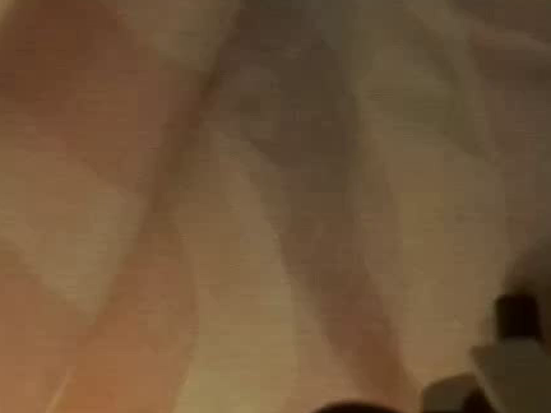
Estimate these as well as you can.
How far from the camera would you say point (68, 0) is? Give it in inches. 5.8 inches, roughly.
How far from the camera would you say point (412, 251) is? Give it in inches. 6.1 inches, roughly.
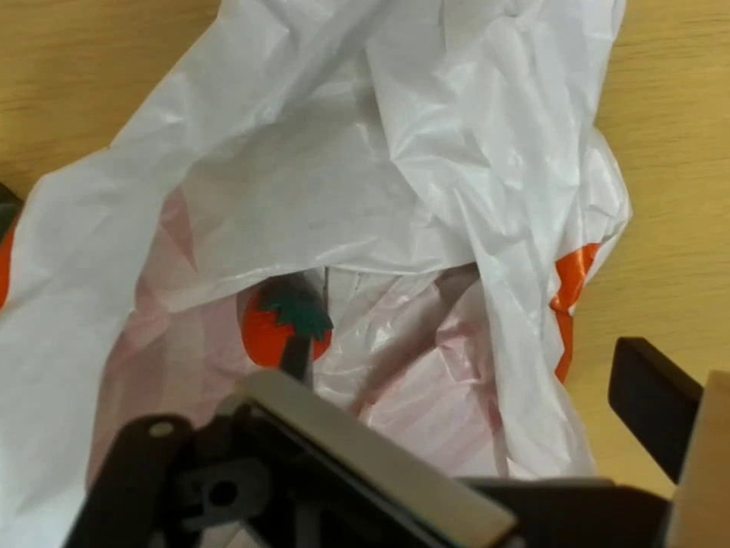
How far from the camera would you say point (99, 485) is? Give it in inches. 3.4 inches, roughly.
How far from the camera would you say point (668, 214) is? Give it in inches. 12.7 inches, roughly.
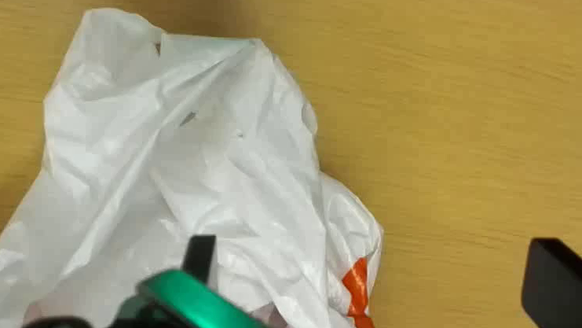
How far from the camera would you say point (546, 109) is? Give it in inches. 17.1 inches, roughly.
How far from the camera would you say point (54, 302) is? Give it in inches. 10.5 inches, roughly.
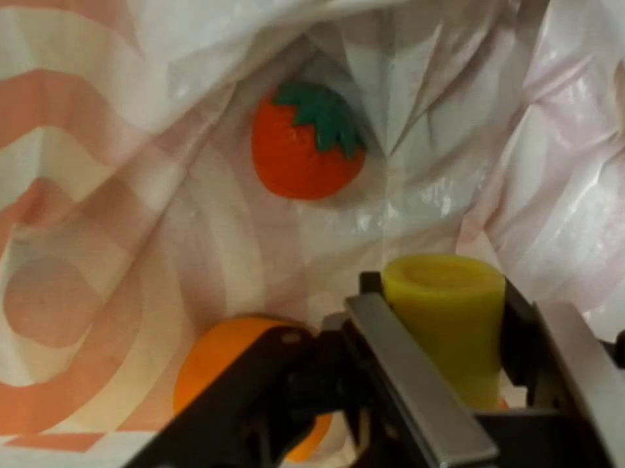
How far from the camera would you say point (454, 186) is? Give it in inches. 8.2 inches, roughly.
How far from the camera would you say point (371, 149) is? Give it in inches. 8.0 inches, roughly.
